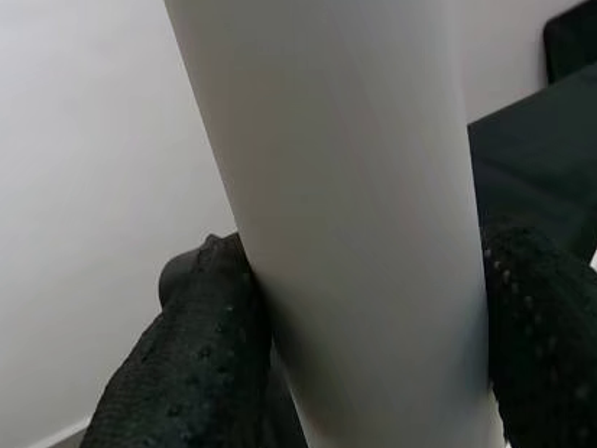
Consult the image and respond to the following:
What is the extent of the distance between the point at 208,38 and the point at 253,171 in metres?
0.017

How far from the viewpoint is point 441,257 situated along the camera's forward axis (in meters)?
0.076

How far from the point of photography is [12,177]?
0.850m

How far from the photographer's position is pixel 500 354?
81mm

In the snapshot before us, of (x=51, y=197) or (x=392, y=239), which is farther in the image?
(x=51, y=197)

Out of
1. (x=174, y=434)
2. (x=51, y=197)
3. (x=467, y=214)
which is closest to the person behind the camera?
(x=174, y=434)

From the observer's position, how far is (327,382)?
8.6cm

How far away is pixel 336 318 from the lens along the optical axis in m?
0.078

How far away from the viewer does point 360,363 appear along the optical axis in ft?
0.267

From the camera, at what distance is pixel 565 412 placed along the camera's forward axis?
0.063 meters

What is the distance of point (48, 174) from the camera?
2.832 ft

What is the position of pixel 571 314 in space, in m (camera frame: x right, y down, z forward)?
(0.032, 0.011, 0.067)

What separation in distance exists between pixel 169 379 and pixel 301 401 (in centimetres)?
3.5

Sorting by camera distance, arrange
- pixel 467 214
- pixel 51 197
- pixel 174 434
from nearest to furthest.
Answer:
pixel 174 434
pixel 467 214
pixel 51 197

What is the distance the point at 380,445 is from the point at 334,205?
0.041m

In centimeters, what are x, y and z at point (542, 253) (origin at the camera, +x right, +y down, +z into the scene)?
(3.4, 0.4, 8.0)

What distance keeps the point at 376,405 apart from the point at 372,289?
2.0 centimetres

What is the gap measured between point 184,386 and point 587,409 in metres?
0.042

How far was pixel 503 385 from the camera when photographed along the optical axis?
0.266 ft

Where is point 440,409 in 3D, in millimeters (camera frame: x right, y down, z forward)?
(21, 27, 85)

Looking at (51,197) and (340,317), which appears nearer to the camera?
(340,317)

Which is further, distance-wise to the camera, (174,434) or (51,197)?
(51,197)

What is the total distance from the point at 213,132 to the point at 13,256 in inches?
35.80
